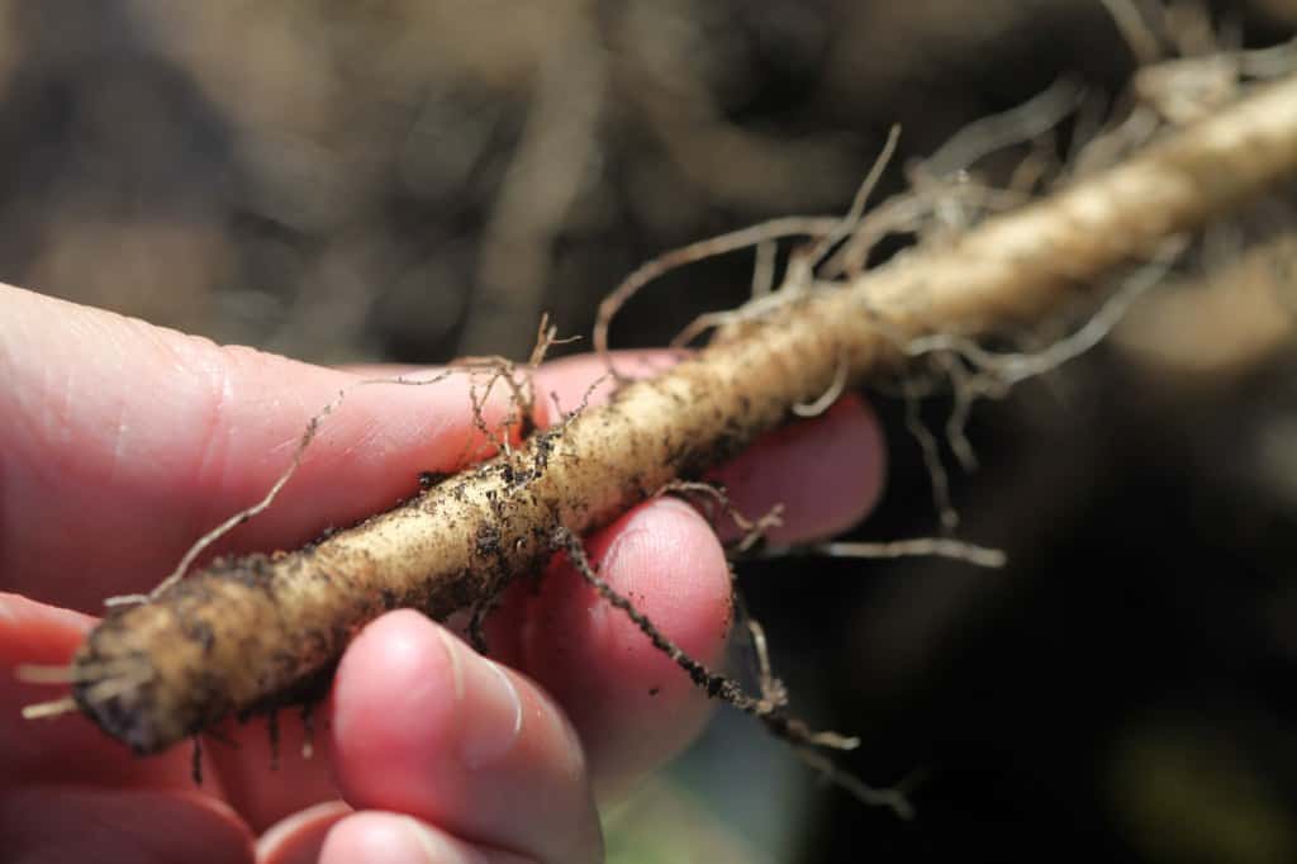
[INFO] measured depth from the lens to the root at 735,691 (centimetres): 12.5
